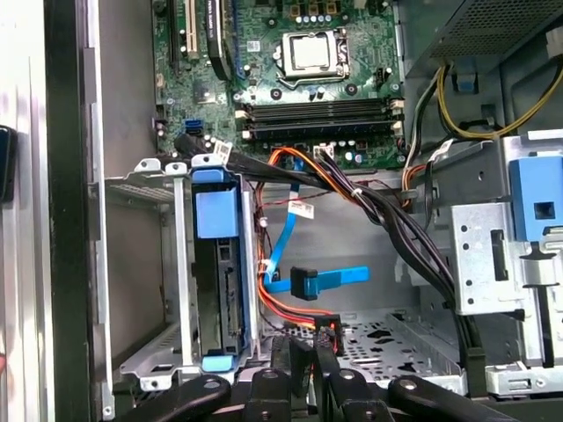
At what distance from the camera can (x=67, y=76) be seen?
185 mm

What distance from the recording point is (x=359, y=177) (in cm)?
35.0

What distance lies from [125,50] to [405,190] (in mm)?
268

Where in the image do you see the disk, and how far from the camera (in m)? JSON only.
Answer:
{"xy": [217, 281], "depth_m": 0.201}

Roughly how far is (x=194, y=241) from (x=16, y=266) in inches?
10.81

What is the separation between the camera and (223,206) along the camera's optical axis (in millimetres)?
199

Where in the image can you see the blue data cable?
(321,280)

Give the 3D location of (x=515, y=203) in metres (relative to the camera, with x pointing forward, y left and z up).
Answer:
(0.190, -0.129, 0.007)

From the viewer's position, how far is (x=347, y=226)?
35.6 cm

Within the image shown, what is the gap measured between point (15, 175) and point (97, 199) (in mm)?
247

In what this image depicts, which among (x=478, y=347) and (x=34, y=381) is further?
(x=34, y=381)

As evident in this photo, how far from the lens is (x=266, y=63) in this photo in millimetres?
346

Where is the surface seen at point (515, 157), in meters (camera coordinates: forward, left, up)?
(0.194, -0.132, 0.033)

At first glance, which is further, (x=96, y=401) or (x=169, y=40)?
(x=169, y=40)

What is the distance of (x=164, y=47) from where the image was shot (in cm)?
34.8

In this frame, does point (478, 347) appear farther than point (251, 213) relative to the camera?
No

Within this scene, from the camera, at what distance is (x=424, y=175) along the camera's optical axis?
0.30 m

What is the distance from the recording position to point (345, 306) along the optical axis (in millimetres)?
350

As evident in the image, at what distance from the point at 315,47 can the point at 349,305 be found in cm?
25.9
